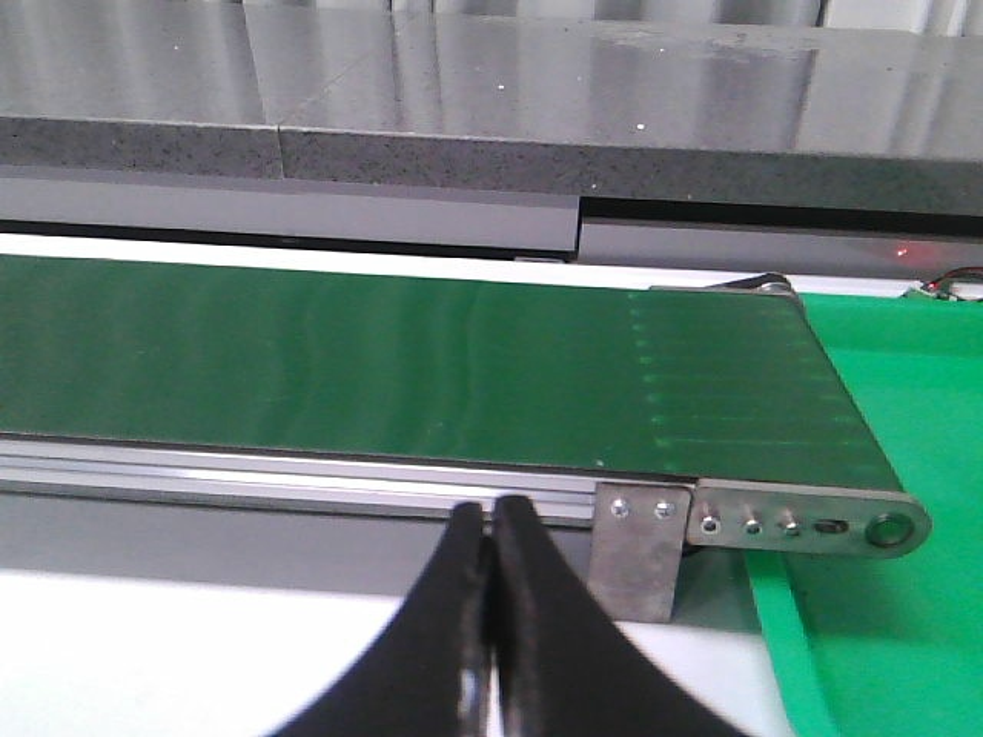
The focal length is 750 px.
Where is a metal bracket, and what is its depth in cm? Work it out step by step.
Location: (639, 521)
Endpoints: (592, 547), (681, 555)
Apparent size = sqrt((681 - 592)**2 + (555 - 547)**2) = 89 px
Physical size ~ 3.3 cm
Distance = focal length * physical size / apparent size = 750 * 3.3 / 89 = 27.8 cm
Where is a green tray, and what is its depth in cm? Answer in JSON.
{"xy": [876, 641], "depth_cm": 29.4}
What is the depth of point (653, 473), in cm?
27.2
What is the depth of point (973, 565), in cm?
32.9
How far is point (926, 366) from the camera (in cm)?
46.8
